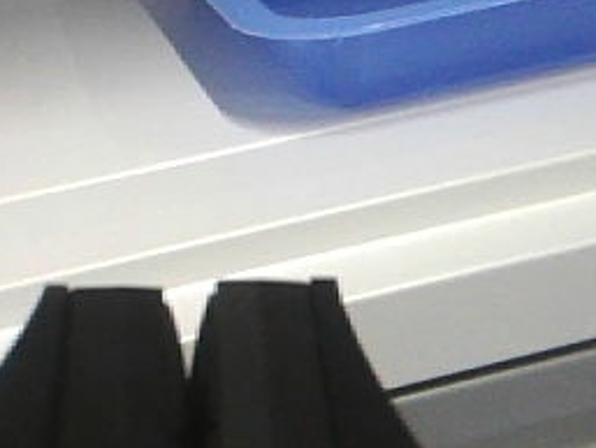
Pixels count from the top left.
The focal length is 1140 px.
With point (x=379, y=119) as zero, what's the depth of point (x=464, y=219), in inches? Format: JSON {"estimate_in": -1.9}
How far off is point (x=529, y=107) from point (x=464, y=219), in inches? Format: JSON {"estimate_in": 2.2}
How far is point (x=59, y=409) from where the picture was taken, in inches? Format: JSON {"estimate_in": 3.6}
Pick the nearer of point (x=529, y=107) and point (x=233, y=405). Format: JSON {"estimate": "point (x=233, y=405)"}
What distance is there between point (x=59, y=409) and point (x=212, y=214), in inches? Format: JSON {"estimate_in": 7.9}
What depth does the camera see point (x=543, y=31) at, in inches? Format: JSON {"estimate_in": 13.3}
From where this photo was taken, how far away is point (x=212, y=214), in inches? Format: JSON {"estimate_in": 11.5}
